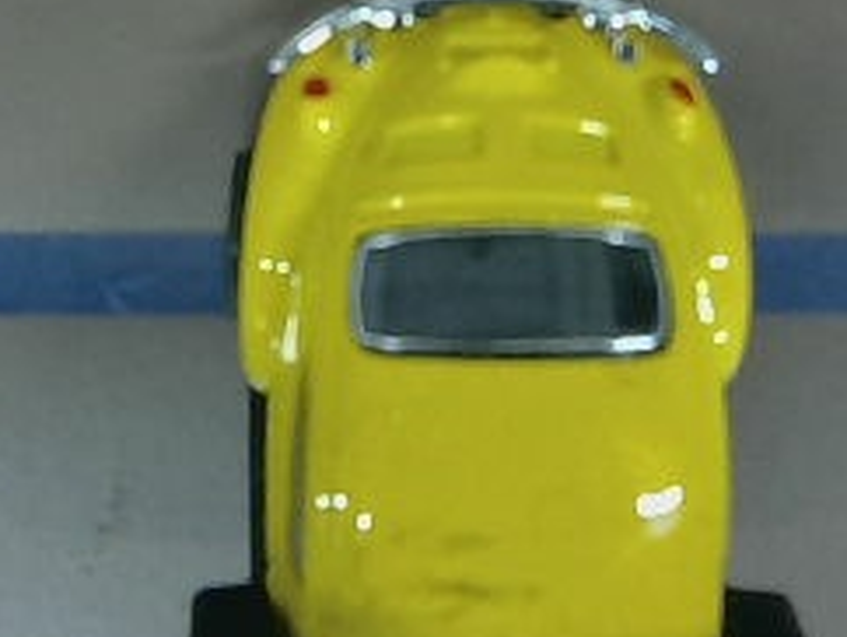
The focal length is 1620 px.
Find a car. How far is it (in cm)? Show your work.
Pixel: (495, 274)
Endpoints: (260, 462), (726, 462)
Size in the image = 726 - 260 = 466 px
True size: about 3.9 cm
Distance from the camera = focal length * true size / size in the image = 1620 * 3.9 / 466 = 13.6 cm
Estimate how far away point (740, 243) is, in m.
0.139
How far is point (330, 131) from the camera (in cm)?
14.0
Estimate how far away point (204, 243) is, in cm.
17.0
